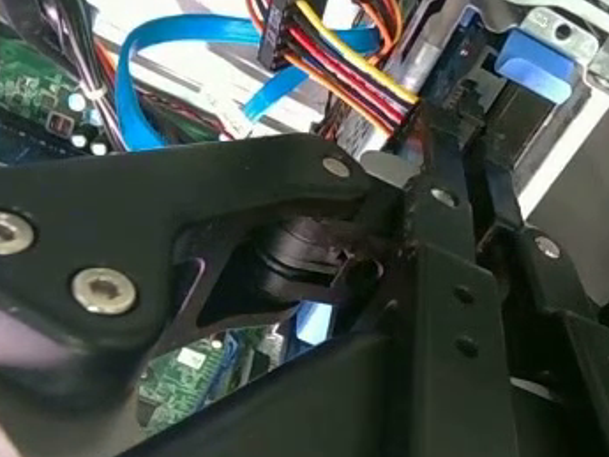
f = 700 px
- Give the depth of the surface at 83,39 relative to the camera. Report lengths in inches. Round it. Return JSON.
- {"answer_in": 10}
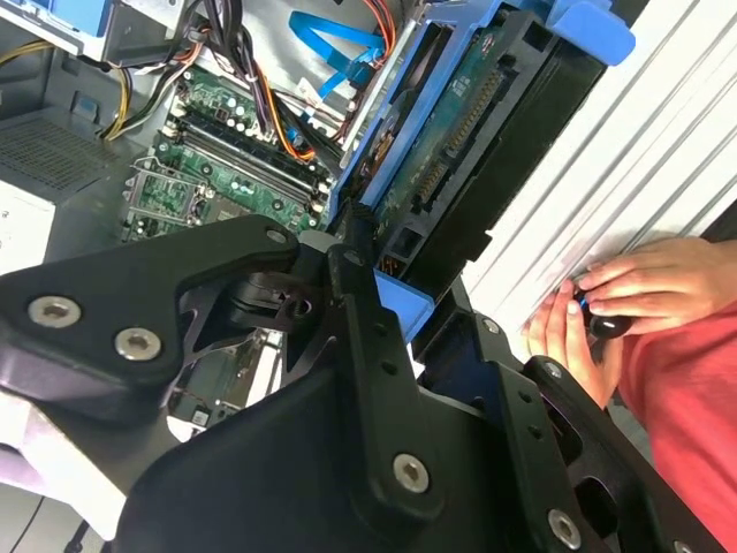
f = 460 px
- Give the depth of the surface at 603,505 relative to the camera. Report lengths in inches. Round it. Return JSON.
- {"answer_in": 4}
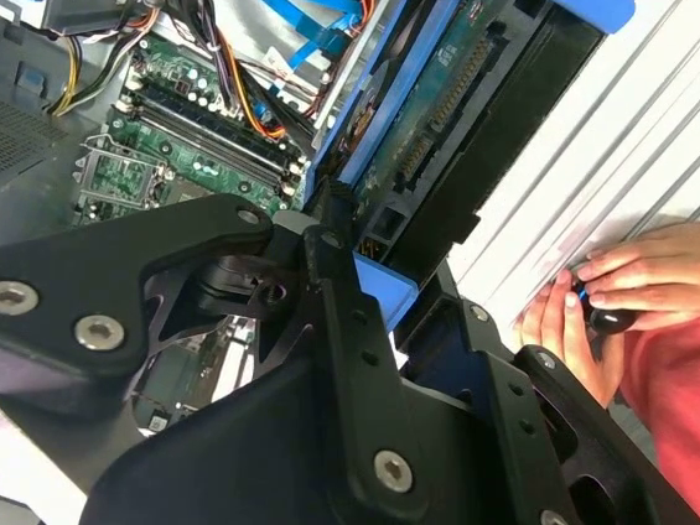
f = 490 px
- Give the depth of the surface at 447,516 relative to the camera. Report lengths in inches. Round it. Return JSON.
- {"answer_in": 3}
